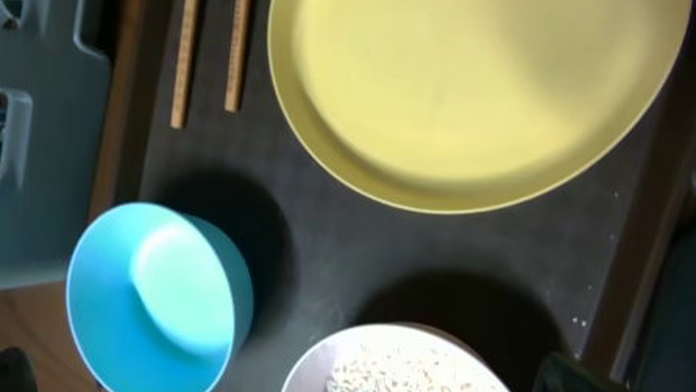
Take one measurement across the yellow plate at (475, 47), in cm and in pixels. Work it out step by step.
Real span ≈ 18.2 cm
Edge pixels: (272, 71), (668, 71)
Apparent span = 668 - 272 = 396 px
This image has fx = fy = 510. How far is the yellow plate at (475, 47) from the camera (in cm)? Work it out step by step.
Distance = focal length · real span / apparent span = 510 · 18.2 / 396 = 23.4 cm
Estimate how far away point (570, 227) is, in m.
0.24
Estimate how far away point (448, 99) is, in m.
0.26
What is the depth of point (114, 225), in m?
0.31
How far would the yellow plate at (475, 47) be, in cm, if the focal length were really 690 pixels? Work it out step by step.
Distance = focal length · real span / apparent span = 690 · 18.2 / 396 = 31.7 cm
